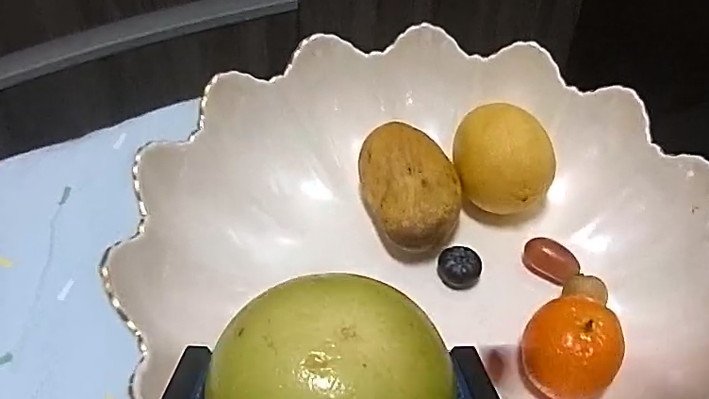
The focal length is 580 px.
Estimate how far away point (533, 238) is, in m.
0.28
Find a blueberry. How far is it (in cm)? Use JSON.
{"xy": [458, 268], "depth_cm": 27.3}
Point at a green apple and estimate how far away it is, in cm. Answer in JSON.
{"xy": [333, 382], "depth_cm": 8.4}
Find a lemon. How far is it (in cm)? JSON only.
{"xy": [501, 148], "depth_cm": 27.6}
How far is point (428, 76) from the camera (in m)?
0.32
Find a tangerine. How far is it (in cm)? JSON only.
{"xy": [573, 336], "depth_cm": 22.1}
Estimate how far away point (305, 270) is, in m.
0.29
